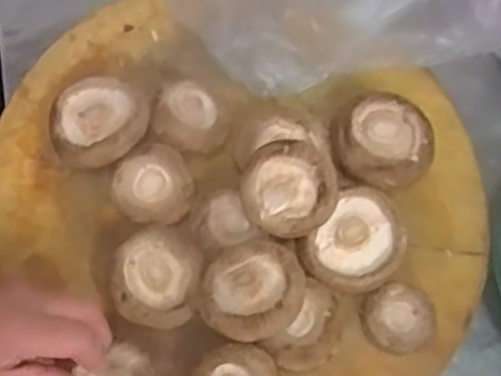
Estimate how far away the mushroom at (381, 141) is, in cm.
50.9
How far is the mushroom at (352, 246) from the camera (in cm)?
49.1
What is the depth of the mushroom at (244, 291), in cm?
45.5
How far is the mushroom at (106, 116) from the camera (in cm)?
50.2
